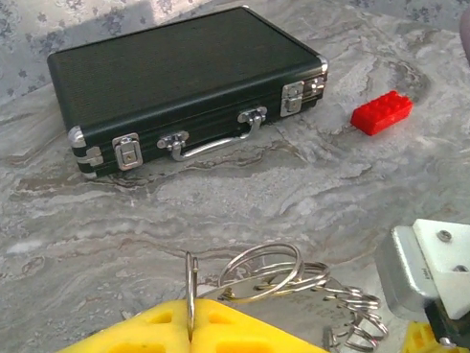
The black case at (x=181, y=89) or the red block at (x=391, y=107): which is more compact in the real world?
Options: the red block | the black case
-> the red block
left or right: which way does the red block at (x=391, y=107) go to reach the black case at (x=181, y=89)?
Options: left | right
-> left
